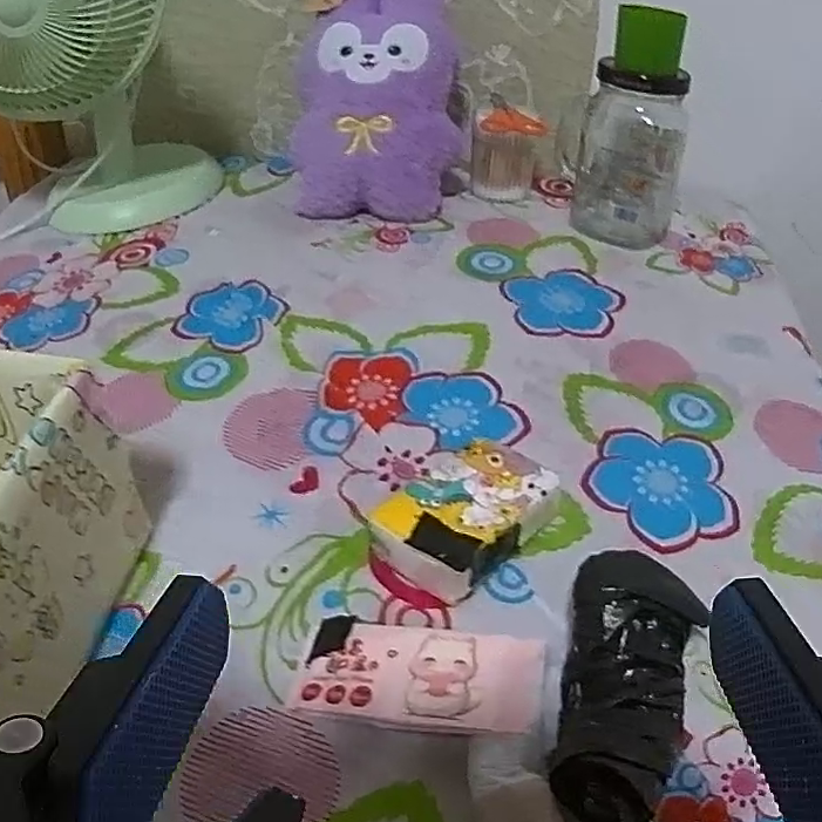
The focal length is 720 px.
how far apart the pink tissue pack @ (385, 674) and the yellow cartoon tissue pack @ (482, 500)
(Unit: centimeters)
9.1 centimeters

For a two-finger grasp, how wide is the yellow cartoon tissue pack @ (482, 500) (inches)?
2.1 inches

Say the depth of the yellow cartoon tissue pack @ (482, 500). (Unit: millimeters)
310 millimeters

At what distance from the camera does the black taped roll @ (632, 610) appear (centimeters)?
25.0 centimeters

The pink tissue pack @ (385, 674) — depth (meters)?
0.248 meters

